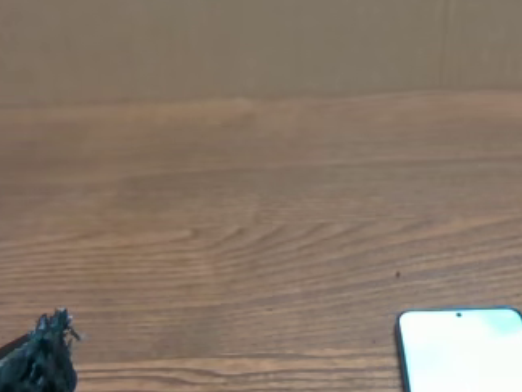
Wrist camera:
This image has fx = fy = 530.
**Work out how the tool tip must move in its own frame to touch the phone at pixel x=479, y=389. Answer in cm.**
right by 8 cm, down by 15 cm, forward by 12 cm

